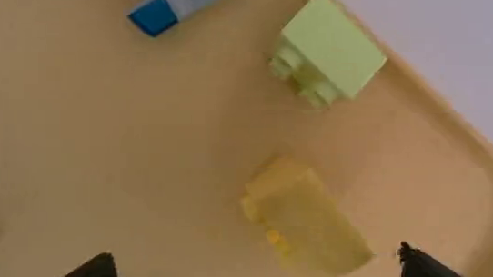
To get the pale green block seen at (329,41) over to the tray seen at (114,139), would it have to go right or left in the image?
Left
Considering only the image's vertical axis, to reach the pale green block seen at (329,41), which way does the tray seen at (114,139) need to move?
Up
